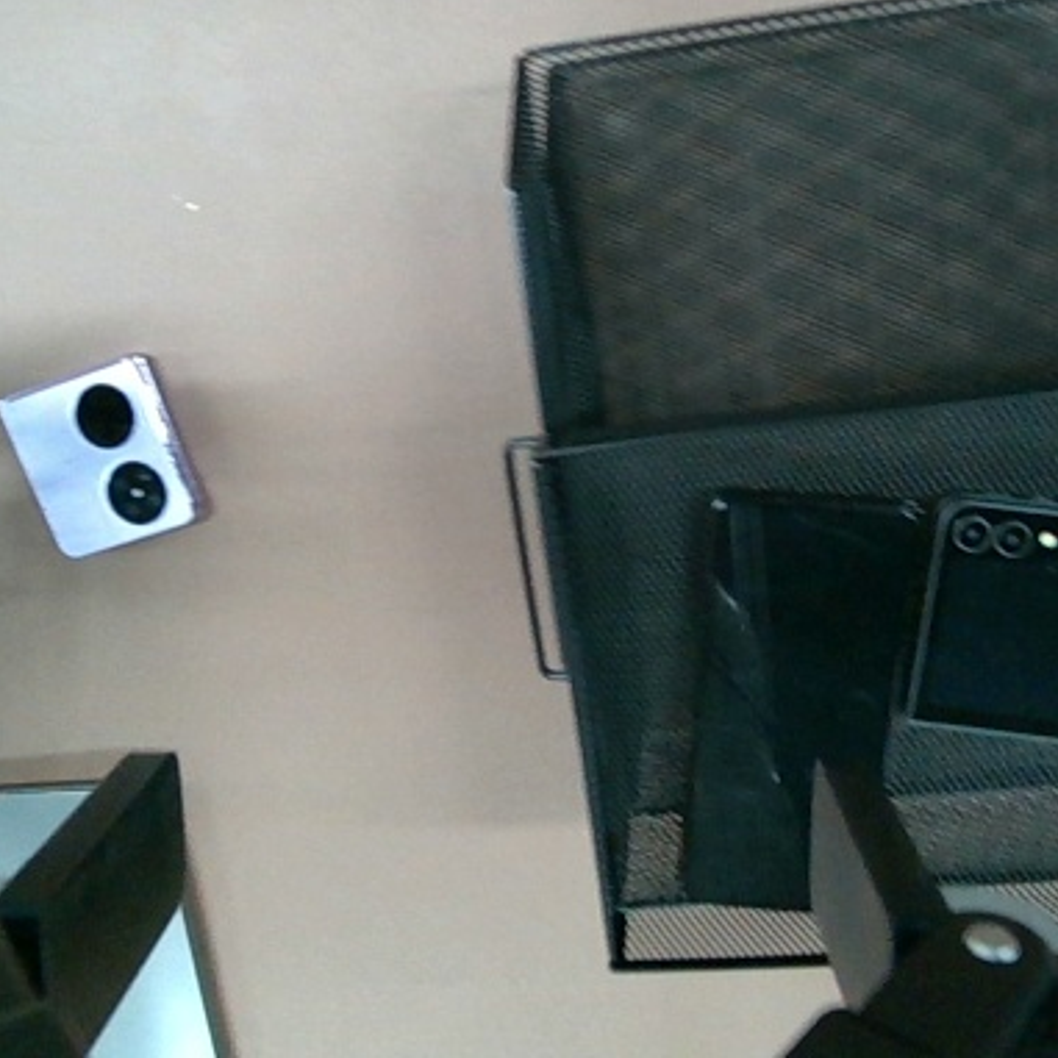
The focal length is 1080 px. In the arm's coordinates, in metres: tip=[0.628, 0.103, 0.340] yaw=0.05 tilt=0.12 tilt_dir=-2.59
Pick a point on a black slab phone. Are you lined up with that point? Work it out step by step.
Black slab phone: at (753, 698)
Spot straight below the gripper: (608, 459)
Offset right in the image ≈ 0.051 m
Offset up in the image ≈ -0.085 m
Image right, in the arm's axes = (cos(yaw), sin(yaw)) = (cos(0.05), sin(0.05)) = (0.999, 0.050)
Image up, in the arm's axes = (-sin(yaw), cos(yaw)) = (-0.050, 0.999)
Move = offset right × image right + offset up × image up = 0.051 × (0.999, 0.050) + (-0.085) × (-0.050, 0.999) = (0.055, -0.082) m
New position = tip + move = (0.628, 0.103) + (0.055, -0.082) = (0.683, 0.021) m
Length of the move = √(0.055² + (-0.082)²) = 0.099 m
Lined up (within 0.02 m)? 0.099 ≥ 0.02, so no
